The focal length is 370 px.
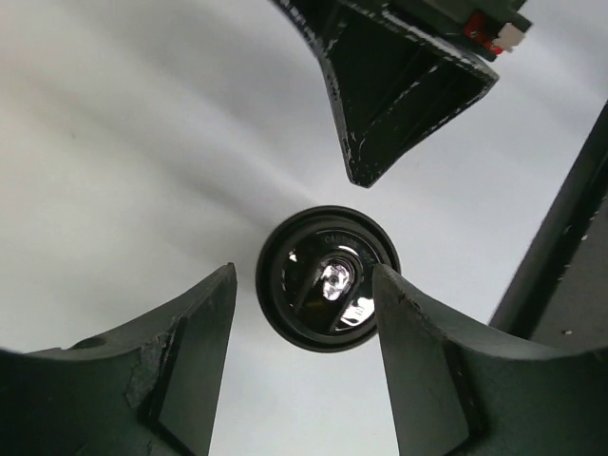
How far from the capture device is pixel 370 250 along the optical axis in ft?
0.690

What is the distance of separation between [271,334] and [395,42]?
241 mm

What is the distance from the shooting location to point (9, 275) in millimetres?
280

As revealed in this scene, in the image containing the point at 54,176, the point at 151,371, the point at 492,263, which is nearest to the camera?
the point at 151,371

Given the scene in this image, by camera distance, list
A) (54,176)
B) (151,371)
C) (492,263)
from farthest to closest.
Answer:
(492,263) → (54,176) → (151,371)

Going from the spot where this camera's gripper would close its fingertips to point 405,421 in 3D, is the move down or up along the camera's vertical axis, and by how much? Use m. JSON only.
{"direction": "down", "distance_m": 0.036}

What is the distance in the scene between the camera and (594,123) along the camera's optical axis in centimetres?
35.4

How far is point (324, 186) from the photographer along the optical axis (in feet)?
1.036

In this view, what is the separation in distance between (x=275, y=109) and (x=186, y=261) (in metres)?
0.145

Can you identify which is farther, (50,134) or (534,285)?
(534,285)

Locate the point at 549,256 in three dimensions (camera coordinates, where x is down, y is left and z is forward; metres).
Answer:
(0.024, -0.229, 0.347)

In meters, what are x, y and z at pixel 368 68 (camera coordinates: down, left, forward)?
(-0.061, -0.023, 0.139)

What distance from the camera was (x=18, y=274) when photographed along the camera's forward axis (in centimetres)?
28.1

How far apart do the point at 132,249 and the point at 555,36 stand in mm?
428

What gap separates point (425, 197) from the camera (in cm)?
32.8

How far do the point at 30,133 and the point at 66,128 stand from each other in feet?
0.084

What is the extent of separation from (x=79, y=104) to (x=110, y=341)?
283mm

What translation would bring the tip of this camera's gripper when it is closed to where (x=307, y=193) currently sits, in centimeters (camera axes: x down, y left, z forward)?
(-4.9, -0.2, 16.4)

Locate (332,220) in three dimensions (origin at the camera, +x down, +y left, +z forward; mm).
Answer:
(-6, -15, 211)

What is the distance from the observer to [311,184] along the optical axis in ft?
1.031

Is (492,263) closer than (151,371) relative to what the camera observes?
No

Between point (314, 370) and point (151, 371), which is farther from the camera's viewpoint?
point (314, 370)

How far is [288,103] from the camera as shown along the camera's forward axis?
0.313 metres

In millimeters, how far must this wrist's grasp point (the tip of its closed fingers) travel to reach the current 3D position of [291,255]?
56

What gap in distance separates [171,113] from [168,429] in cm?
27.2

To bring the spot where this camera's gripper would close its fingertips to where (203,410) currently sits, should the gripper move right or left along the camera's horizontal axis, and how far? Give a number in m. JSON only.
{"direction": "left", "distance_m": 0.028}

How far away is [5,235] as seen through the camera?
0.921 ft
